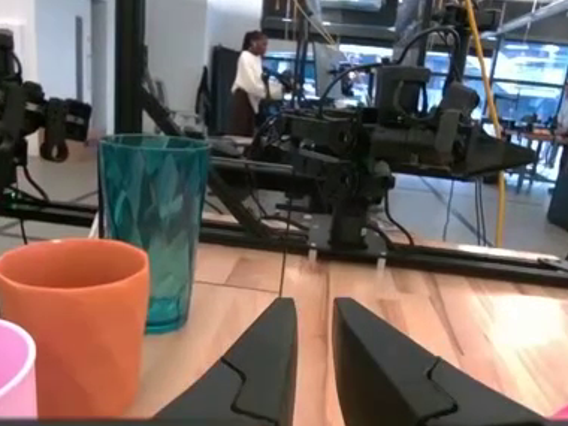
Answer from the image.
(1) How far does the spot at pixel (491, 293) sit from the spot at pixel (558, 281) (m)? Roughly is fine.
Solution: 0.14
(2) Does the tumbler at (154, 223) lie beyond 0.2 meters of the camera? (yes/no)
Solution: Yes
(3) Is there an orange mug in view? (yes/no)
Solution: Yes
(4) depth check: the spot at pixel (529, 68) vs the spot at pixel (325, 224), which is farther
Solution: spot at pixel (529, 68)
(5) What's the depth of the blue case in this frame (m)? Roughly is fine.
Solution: No blue case in this image
